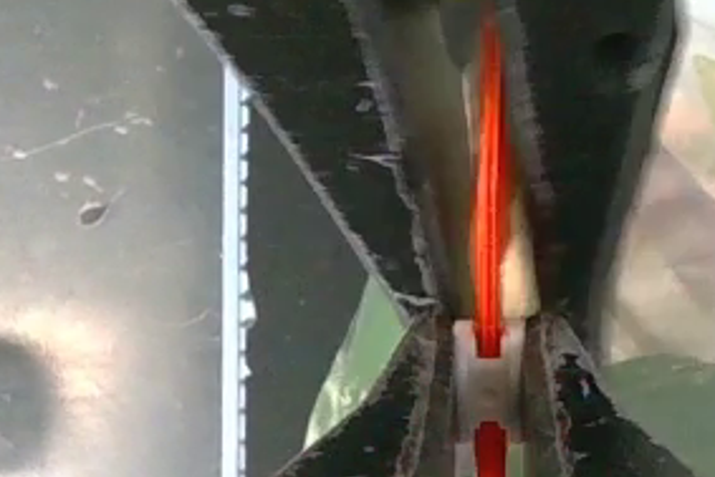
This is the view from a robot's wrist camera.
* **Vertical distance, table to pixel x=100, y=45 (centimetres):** 0
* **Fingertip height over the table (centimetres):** 24
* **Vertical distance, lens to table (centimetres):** 39
